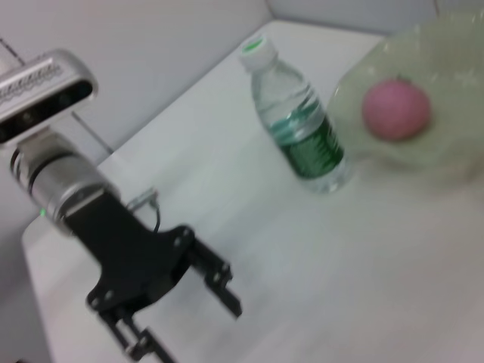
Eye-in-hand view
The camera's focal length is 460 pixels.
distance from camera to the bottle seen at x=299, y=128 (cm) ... 42.8
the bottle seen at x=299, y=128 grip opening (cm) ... 5.7
